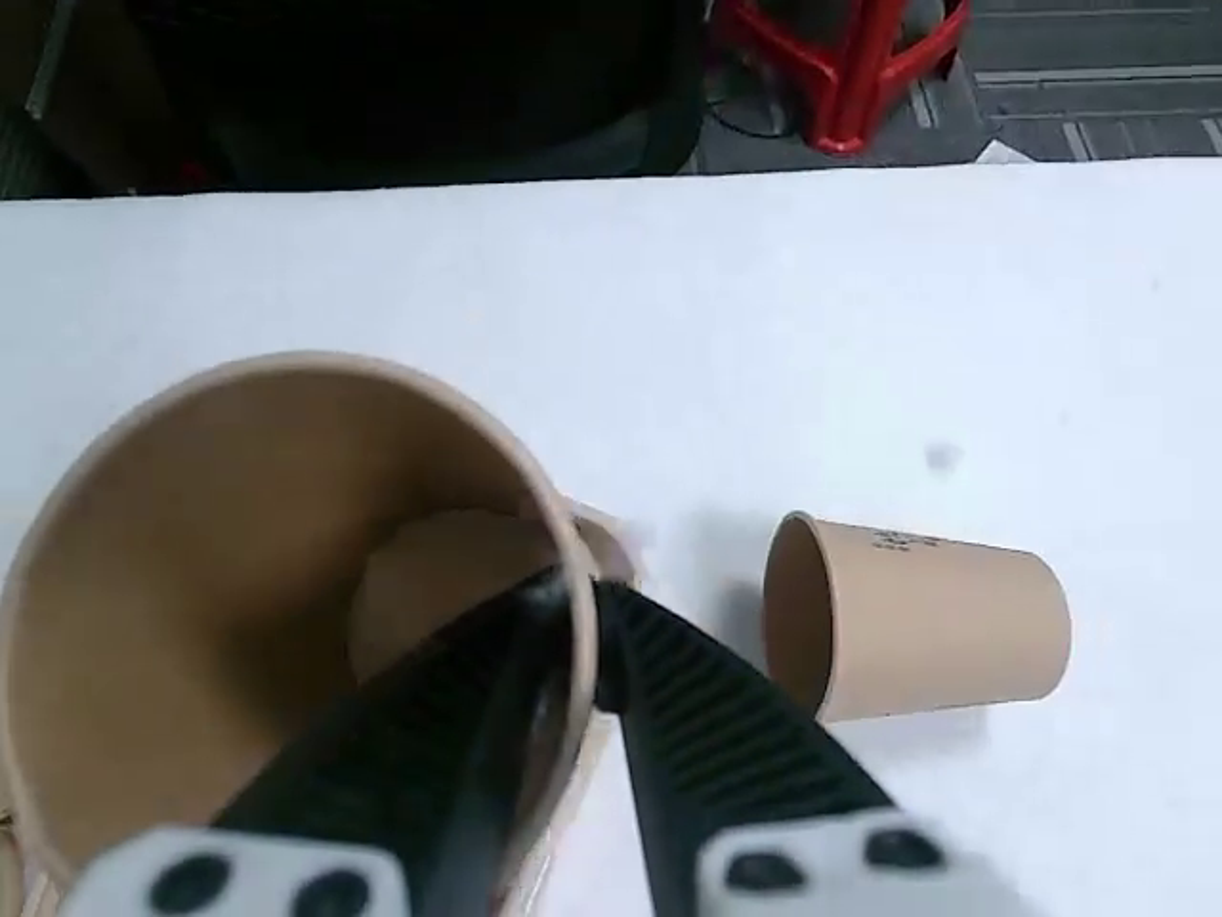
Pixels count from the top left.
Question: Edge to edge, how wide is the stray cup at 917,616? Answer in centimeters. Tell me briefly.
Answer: The real-world width of the stray cup at 917,616 is close to 5.8 centimeters.

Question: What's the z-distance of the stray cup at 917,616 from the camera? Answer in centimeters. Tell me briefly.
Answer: In this image, the depth of the stray cup at 917,616 is roughly 26.5 centimeters.

